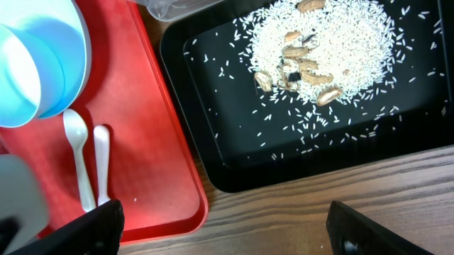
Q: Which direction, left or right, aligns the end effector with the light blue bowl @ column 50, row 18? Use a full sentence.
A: To center on the light blue bowl @ column 50, row 18, the arm must translate left.
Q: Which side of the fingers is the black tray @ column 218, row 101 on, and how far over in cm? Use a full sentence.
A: The TCP must translate sideways to align with the black tray @ column 218, row 101, by 0.9 cm to the left.
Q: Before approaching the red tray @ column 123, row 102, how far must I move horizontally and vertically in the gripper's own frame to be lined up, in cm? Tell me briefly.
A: It's 12.8 cm to the left and 2.0 cm down.
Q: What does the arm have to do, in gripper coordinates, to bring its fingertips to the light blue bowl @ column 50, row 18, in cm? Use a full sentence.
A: It's 20.7 cm to the left, 7.6 cm up and 22.3 cm forward in the gripper's frame.
